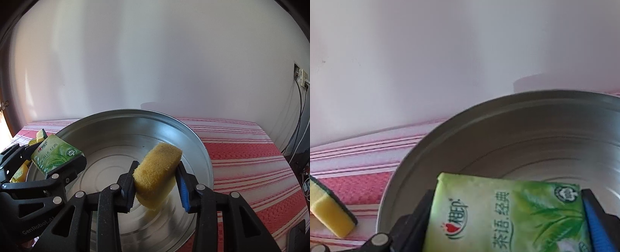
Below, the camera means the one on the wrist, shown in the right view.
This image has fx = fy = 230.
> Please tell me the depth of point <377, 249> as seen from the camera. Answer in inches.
2.7in
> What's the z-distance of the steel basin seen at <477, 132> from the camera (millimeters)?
252mm
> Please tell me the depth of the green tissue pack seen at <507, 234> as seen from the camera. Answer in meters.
0.081m
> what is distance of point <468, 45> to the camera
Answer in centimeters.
32.3cm
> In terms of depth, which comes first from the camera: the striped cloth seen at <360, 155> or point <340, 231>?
Point <340, 231>
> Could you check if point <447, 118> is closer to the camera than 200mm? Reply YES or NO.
NO
